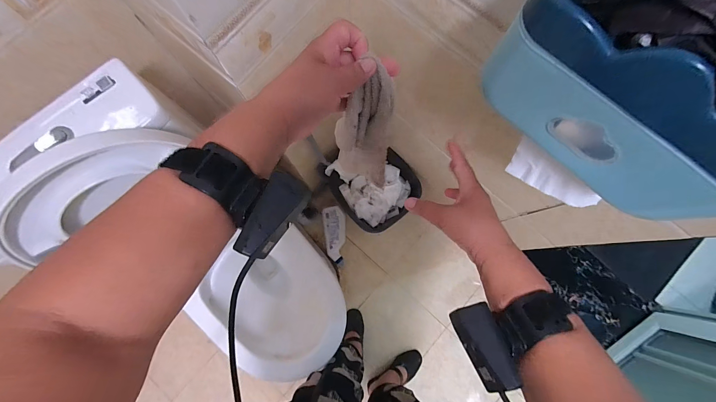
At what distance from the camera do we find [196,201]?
0.21 metres

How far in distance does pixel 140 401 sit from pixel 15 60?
120.3 cm

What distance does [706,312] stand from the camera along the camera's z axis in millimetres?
1079

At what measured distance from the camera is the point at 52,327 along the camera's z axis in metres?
0.16

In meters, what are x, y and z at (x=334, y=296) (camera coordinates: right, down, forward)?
(-0.063, 0.258, 0.815)

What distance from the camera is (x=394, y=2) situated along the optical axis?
47.6cm

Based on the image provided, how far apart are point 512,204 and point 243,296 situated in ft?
2.57

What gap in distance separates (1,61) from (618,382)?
89.4cm

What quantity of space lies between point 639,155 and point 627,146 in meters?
0.01

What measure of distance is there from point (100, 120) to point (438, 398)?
1.28 metres

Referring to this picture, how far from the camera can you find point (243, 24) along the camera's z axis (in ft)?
1.29

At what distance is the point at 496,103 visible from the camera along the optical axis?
0.29m

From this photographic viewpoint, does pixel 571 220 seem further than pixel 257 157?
Yes

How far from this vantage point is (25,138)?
487 millimetres

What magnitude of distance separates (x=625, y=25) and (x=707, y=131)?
7.9 cm

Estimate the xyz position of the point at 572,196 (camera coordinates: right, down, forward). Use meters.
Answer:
(0.271, -0.006, 0.379)

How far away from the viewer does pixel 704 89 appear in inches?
6.59

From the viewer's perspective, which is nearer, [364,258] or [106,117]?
[106,117]

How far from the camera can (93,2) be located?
1.690ft

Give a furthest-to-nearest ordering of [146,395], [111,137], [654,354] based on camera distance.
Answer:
[146,395], [654,354], [111,137]

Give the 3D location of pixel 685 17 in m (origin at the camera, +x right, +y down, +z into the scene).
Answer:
(0.184, -0.103, 0.169)

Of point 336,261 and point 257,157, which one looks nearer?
point 257,157

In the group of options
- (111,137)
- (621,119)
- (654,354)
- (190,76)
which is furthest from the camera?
(654,354)
